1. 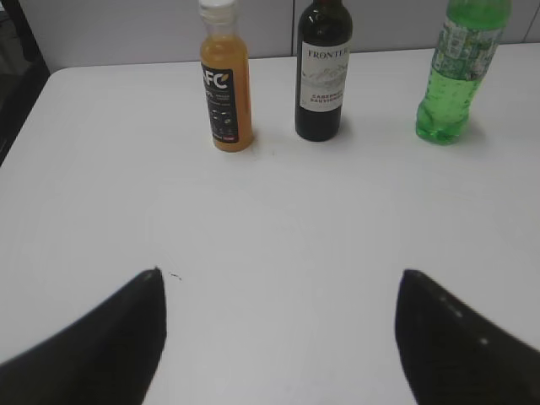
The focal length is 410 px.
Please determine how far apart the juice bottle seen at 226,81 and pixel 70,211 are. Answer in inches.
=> 8.8
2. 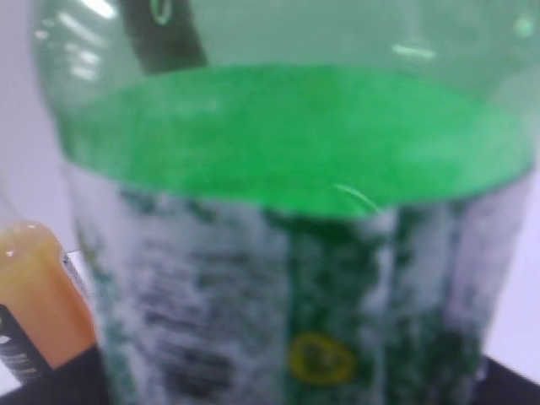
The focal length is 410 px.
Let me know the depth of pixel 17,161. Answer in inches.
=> 16.3
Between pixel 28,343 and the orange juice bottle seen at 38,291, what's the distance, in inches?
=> 1.2
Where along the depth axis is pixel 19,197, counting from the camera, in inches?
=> 16.9
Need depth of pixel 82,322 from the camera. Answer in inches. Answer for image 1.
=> 3.5
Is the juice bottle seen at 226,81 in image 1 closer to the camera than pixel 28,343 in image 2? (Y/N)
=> N
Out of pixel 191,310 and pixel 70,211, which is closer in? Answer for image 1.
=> pixel 191,310
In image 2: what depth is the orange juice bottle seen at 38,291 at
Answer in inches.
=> 9.8
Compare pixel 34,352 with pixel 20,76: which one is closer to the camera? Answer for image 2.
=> pixel 34,352
